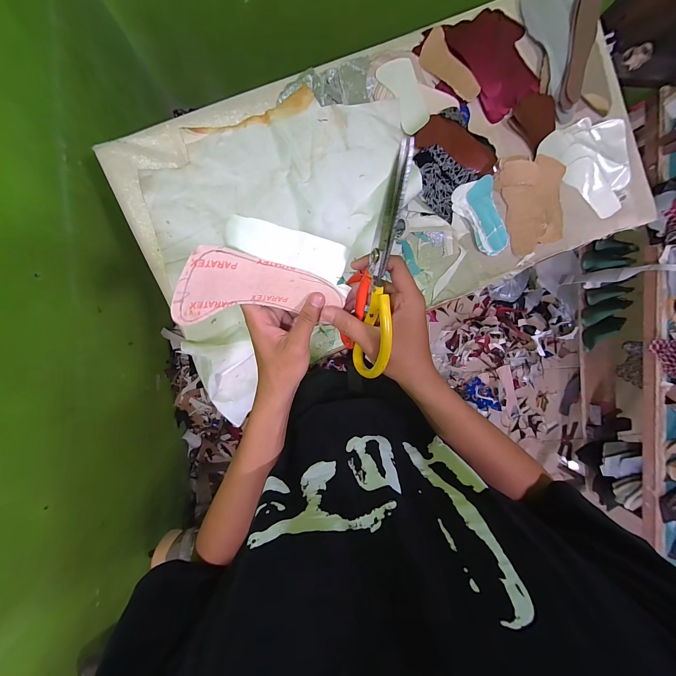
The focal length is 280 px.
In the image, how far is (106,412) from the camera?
0.857m

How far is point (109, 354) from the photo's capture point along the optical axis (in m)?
0.866

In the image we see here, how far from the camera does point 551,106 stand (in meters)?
0.668

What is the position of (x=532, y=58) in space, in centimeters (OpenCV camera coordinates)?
(45.2, -65.0, 66.0)

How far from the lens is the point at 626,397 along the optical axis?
1459mm

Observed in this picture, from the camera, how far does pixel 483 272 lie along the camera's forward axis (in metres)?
0.708

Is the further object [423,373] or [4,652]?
[4,652]

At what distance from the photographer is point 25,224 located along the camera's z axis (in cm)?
60.5

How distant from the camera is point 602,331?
127.3cm

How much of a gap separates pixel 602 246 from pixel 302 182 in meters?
1.377

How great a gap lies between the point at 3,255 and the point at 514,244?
1106mm

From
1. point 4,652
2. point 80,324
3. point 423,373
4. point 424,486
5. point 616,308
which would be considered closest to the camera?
point 424,486

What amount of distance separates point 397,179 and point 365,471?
25.6 centimetres

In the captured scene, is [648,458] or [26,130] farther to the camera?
[648,458]

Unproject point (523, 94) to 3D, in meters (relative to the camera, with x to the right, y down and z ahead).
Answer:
(0.439, -0.579, 0.674)

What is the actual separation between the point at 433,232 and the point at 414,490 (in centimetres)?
59.9

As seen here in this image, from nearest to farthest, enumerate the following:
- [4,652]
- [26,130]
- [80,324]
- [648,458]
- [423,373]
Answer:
[423,373]
[4,652]
[26,130]
[80,324]
[648,458]

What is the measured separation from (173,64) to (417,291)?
1.384m

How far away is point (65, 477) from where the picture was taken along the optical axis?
69.3 cm

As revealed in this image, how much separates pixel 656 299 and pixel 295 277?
49.33 inches

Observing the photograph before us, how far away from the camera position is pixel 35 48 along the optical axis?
0.627 metres

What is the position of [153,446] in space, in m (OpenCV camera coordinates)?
(-0.707, 0.417, 1.088)

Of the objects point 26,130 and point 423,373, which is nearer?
point 423,373
